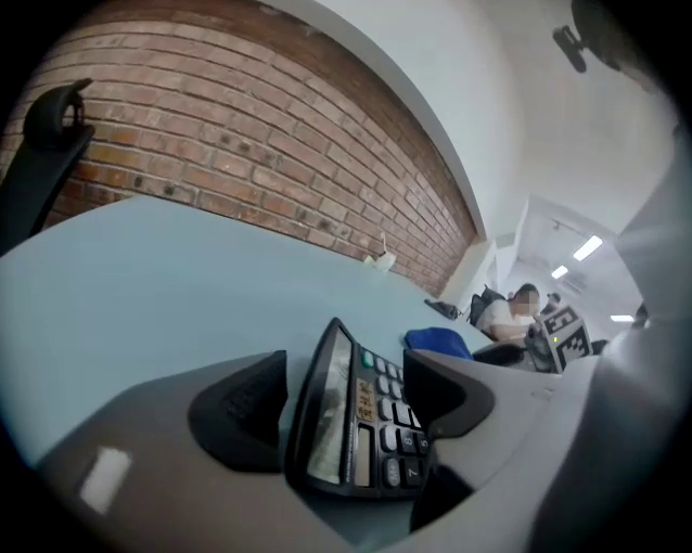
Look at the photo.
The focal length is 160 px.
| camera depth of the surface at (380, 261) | 747 mm |
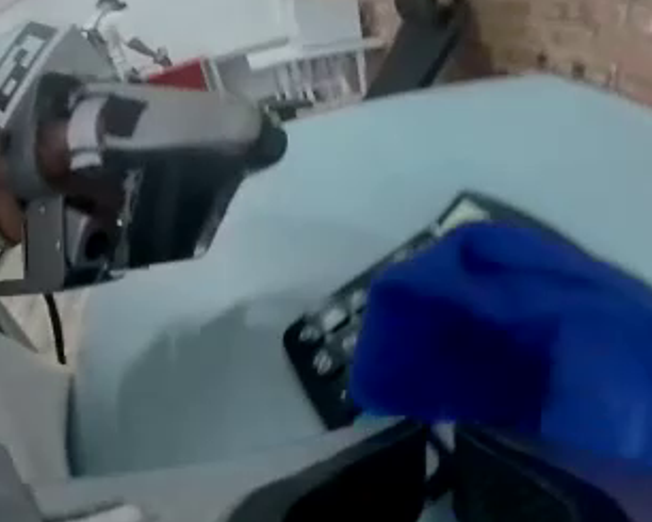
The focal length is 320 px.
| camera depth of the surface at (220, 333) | 232 mm |
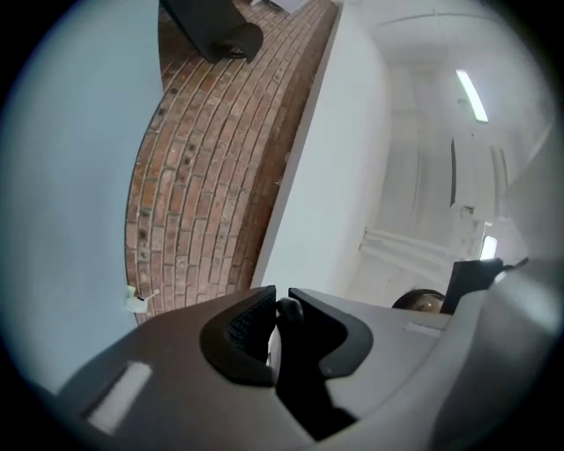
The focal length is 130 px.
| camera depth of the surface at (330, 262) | 1105 mm |
